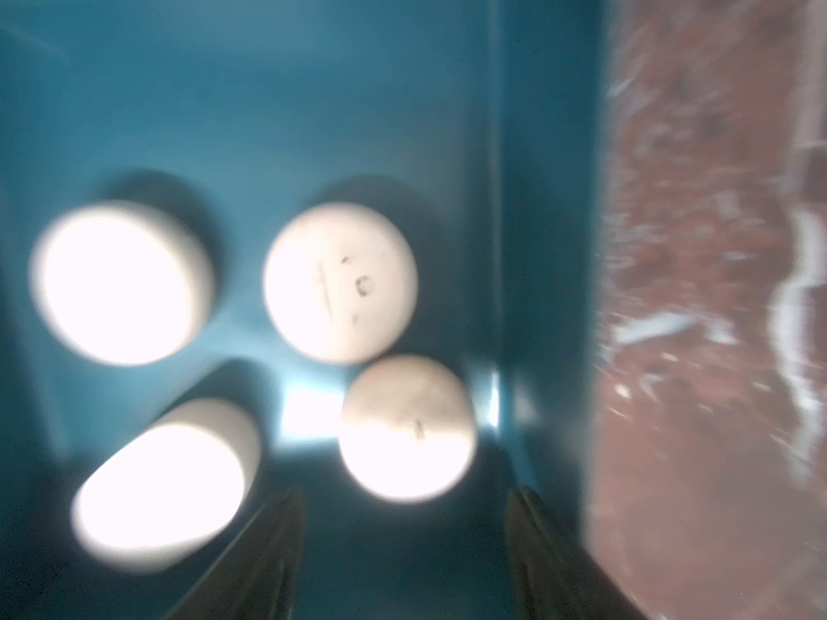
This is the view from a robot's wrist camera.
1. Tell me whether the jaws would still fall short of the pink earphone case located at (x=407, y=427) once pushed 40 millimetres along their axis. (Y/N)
N.
